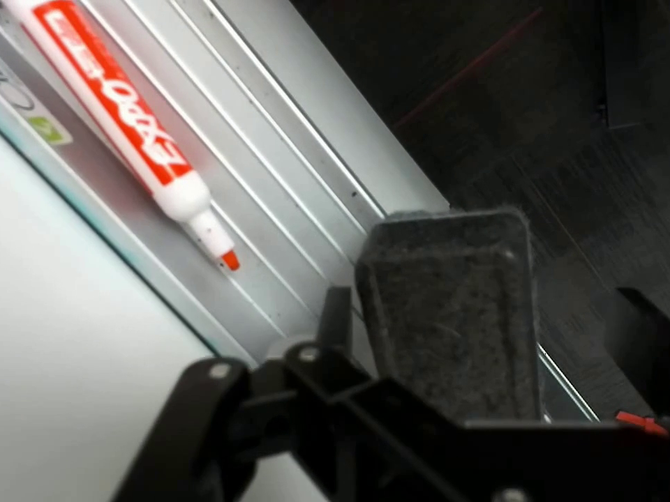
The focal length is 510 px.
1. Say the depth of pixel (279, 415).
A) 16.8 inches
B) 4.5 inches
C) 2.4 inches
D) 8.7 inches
B
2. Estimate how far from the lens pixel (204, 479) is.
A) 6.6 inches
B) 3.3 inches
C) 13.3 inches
B
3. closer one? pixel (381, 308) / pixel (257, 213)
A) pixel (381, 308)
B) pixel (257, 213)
A
